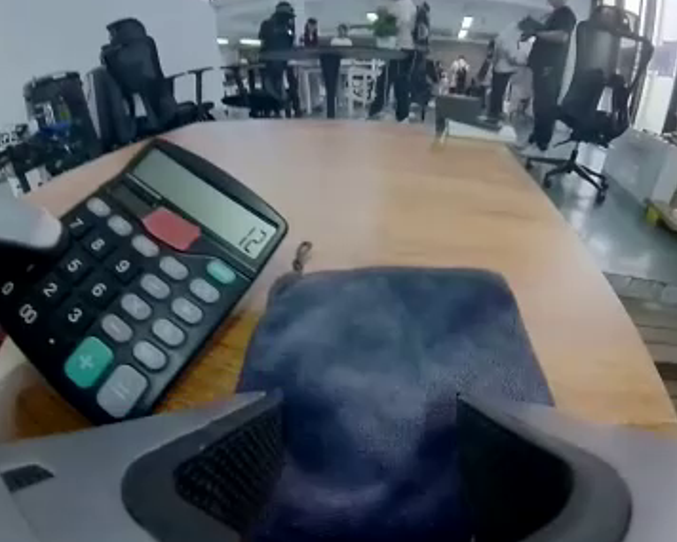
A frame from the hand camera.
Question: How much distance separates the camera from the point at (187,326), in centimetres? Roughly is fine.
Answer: 14 centimetres

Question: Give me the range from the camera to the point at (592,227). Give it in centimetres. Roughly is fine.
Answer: 116 centimetres

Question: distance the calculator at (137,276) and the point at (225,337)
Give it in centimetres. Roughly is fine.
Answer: 6 centimetres

